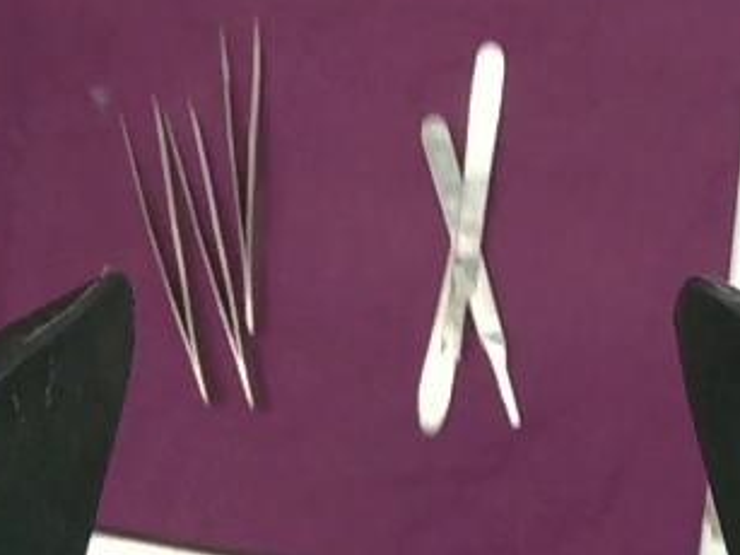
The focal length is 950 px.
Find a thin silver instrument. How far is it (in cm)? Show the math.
Pixel: (459, 278)
Edges: (431, 433), (498, 43)
Size in the image = √((498 - 431)² + (433 - 43)²) = 396 px
Physical size ≈ 15.9 cm
Distance from the camera = focal length · physical size / size in the image = 950 · 15.9 / 396 = 38.1 cm
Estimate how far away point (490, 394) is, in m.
0.381
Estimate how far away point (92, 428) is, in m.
0.130
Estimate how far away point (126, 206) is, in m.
0.412
